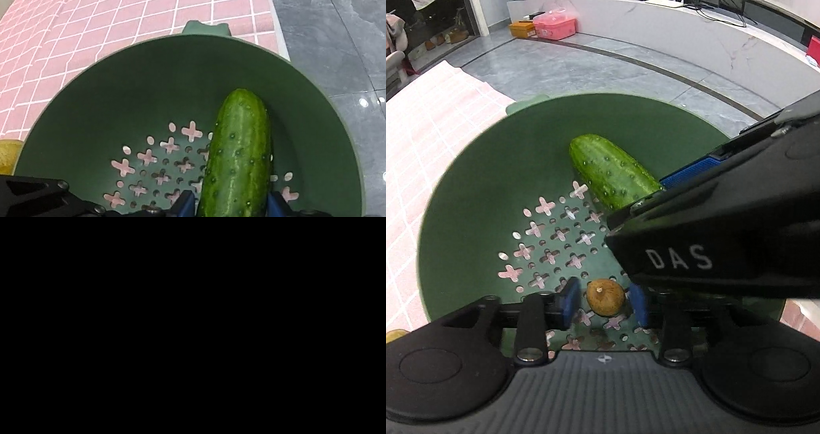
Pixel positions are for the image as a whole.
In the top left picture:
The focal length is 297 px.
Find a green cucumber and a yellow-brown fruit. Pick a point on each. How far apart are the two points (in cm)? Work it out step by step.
Green cucumber: pixel (236, 178), depth: about 13.9 cm
Yellow-brown fruit: pixel (0, 159), depth: about 19.9 cm
Difference across the image: about 20.6 cm
Depth difference = 19.9 - 13.9 = 6.0 cm
Total distance = sqrt(difference across the image^2 + depth difference^2) = sqrt(20.6^2 + 6.0^2) = 21.5 cm
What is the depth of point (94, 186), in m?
0.205
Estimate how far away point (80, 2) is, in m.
0.416
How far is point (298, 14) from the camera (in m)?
0.901
